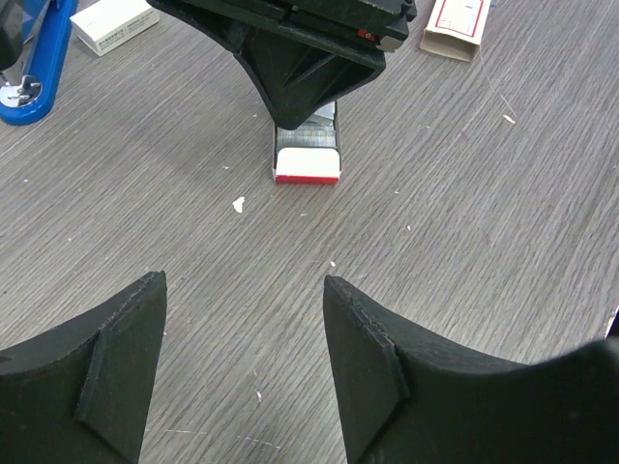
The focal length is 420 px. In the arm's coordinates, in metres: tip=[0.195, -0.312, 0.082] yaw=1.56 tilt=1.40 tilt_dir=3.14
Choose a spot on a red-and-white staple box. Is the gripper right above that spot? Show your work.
Red-and-white staple box: pixel (456, 25)
Where the gripper would land: (248, 338)
Offset right in the picture ≈ 0.142 m
Offset up in the picture ≈ 0.209 m
Picture right, in the arm's axes = (cos(yaw), sin(yaw)) = (cos(1.56), sin(1.56)) = (0.011, 1.000)
Picture up, in the arm's axes = (-sin(yaw), cos(yaw)) = (-1.000, 0.011)
Move = offset right × picture right + offset up × picture up = 0.142 × (0.011, 1.000) + 0.209 × (-1.000, 0.011) = (-0.207, 0.144) m
Target = tip + move = (0.195, -0.312) + (-0.207, 0.144) = (-0.012, -0.168) m
Length of the move = √((-0.207)² + 0.144²) = 0.252 m
Lined up (within 0.02 m)? 0.252 ≥ 0.02, so no
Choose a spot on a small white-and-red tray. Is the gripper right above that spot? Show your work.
Small white-and-red tray: pixel (306, 160)
Where the gripper would land: (248, 338)
Offset right in the picture ≈ 0.032 m
Offset up in the picture ≈ 0.094 m
Picture right, in the arm's axes = (cos(yaw), sin(yaw)) = (cos(1.56), sin(1.56)) = (0.011, 1.000)
Picture up, in the arm's axes = (-sin(yaw), cos(yaw)) = (-1.000, 0.011)
Move = offset right × picture right + offset up × picture up = 0.032 × (0.011, 1.000) + 0.094 × (-1.000, 0.011) = (-0.094, 0.033) m
Target = tip + move = (0.195, -0.312) + (-0.094, 0.033) = (0.101, -0.279) m
Length of the move = √((-0.094)² + 0.033²) = 0.100 m
Lined up (within 0.02 m)? 0.100 ≥ 0.02, so no
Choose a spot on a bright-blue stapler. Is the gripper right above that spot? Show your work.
Bright-blue stapler: pixel (35, 69)
Where the gripper would land: (248, 338)
Offset right in the picture ≈ -0.146 m
Offset up in the picture ≈ 0.179 m
Picture right, in the arm's axes = (cos(yaw), sin(yaw)) = (cos(1.56), sin(1.56)) = (0.011, 1.000)
Picture up, in the arm's axes = (-sin(yaw), cos(yaw)) = (-1.000, 0.011)
Move = offset right × picture right + offset up × picture up = -0.146 × (0.011, 1.000) + 0.179 × (-1.000, 0.011) = (-0.181, -0.144) m
Target = tip + move = (0.195, -0.312) + (-0.181, -0.144) = (0.014, -0.456) m
Length of the move = √((-0.181)² + (-0.144)²) = 0.231 m
Lined up (within 0.02 m)? 0.231 ≥ 0.02, so no
